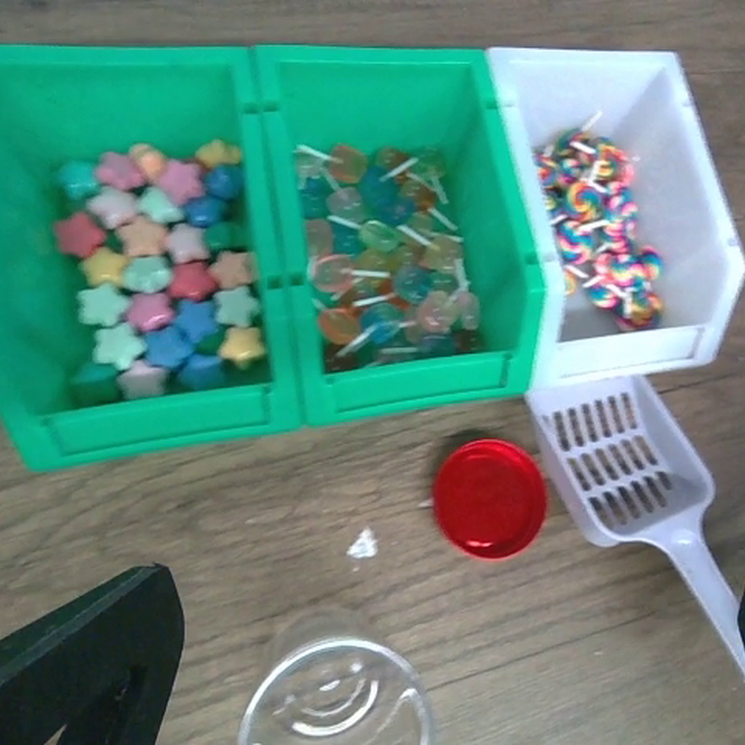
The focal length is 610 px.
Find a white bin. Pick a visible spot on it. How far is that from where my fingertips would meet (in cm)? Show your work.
Where the fingertips would meet: pixel (461, 599), depth ≈ 9.5 cm
White bin: pixel (550, 89), depth ≈ 35.6 cm
Ahead = object depth - fingertip depth = 35.6 - 9.5 = 26.1 cm
Right of the fingertips ≈ 5.4 cm
Down from the fingertips ≈ -20.5 cm
Straight-line distance = sqrt(ahead^2 + right^2 + down^2) = sqrt(26.1^2 + 5.4^2 + (-20.5)^2) = 33.6 cm
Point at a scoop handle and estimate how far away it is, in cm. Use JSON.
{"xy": [685, 544], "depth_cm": 33.8}
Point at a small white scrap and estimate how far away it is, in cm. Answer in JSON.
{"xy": [363, 550], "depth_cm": 32.2}
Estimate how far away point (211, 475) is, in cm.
31.3
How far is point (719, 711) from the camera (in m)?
0.345
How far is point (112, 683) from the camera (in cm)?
7.9
